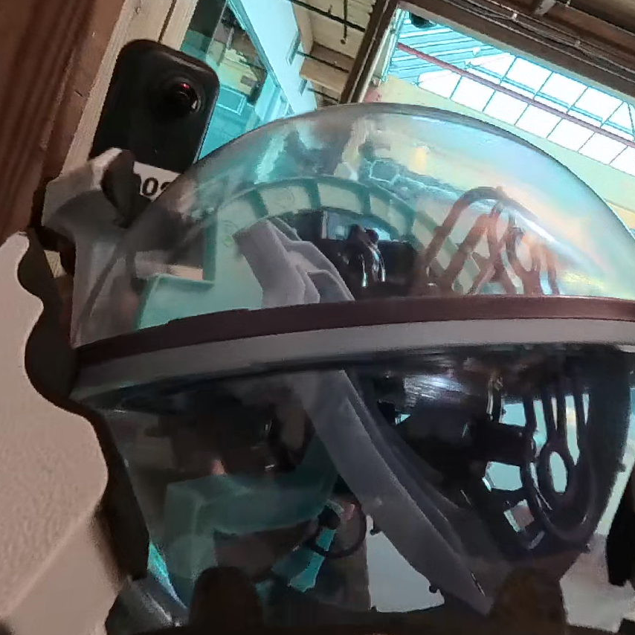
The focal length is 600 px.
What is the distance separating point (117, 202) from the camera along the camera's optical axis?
5.44 inches

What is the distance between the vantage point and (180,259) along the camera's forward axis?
0.131 m

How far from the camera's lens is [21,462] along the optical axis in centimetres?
7.8

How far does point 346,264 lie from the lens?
4.69 inches

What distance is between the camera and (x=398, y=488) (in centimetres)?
10.9

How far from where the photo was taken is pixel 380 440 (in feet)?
0.360

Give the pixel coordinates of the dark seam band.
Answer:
(381, 314)

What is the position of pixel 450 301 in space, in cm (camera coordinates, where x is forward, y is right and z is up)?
(9.7, 2.2, 0.3)

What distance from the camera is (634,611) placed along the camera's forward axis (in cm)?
12.0

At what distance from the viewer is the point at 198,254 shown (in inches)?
5.08
